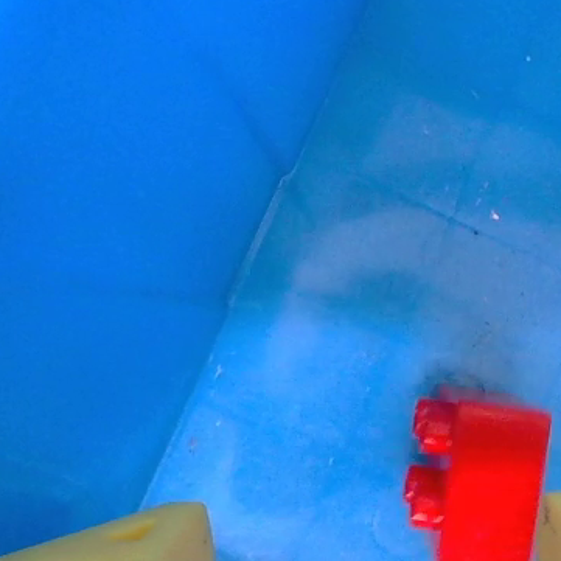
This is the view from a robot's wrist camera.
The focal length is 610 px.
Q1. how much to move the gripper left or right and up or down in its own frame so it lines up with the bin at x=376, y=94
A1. 0.2cm right; 5.3cm up

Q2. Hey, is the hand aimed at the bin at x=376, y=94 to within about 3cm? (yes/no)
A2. no

